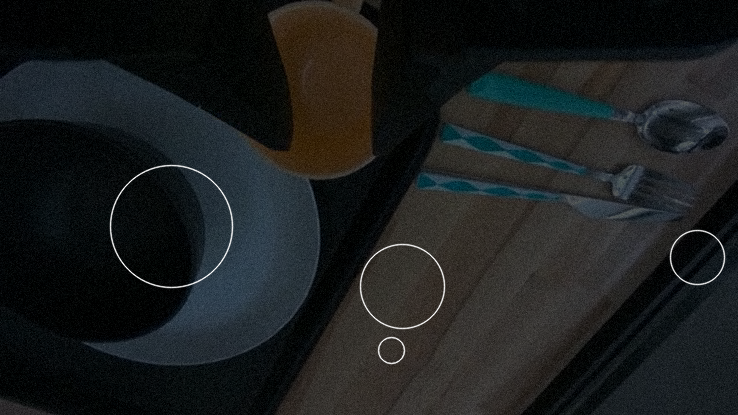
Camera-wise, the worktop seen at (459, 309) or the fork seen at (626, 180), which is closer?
The fork
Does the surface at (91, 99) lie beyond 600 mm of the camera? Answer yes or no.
No
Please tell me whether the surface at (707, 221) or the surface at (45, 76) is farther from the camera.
The surface at (707, 221)
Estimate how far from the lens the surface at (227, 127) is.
277 mm
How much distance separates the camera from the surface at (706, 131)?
279 mm
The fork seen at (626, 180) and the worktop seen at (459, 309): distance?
175 mm
